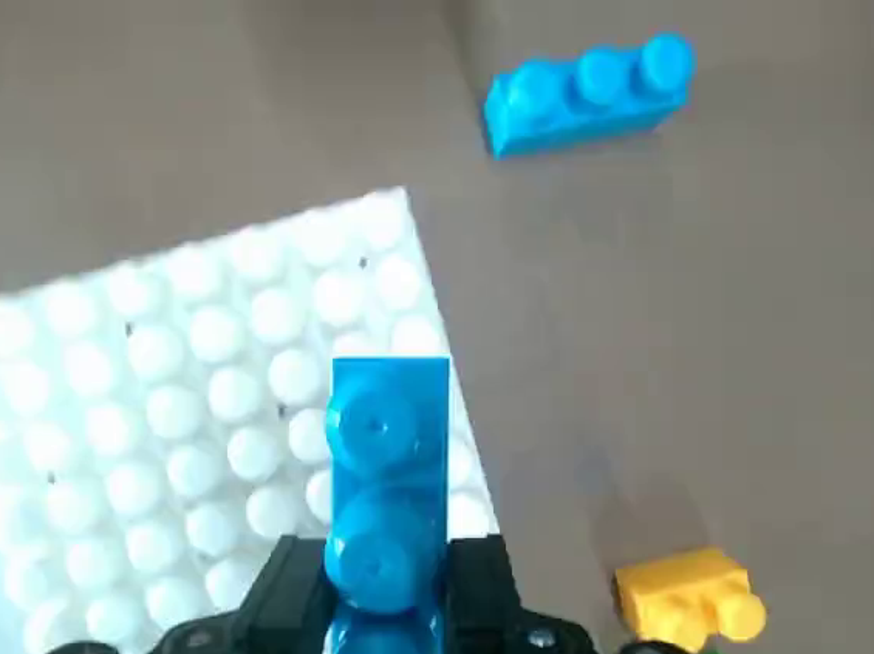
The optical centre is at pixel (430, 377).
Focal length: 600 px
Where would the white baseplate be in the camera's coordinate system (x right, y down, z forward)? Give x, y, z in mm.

(-132, 13, 297)

